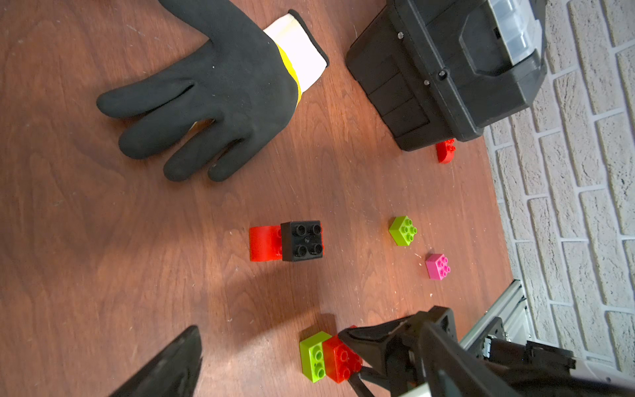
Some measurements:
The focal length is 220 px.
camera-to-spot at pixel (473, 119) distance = 11.7 in.
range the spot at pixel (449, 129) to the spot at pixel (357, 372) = 12.5 in.
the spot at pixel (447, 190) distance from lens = 18.8 in.
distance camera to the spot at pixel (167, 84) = 7.0 in.
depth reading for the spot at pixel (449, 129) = 12.6 in.
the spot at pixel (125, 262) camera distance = 6.6 in.
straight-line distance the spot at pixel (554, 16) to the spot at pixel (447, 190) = 19.6 in.
